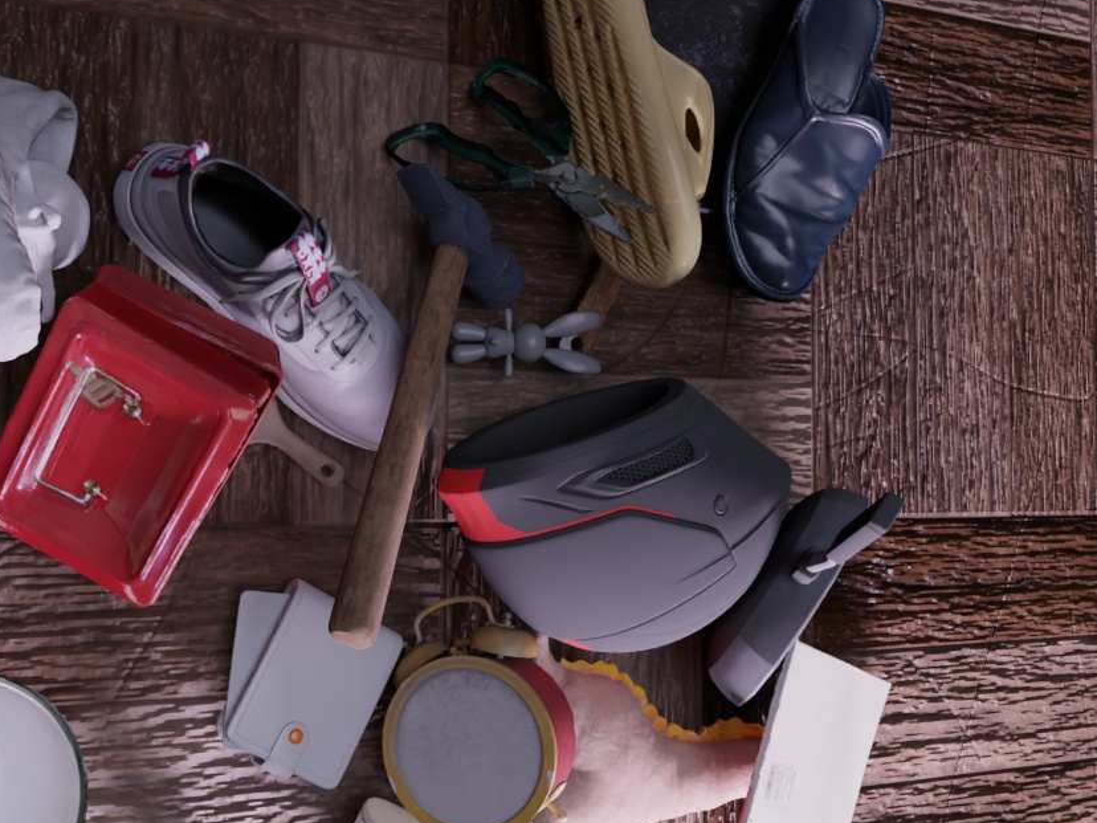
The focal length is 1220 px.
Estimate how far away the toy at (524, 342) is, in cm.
87.4
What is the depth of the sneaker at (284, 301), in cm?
76.7
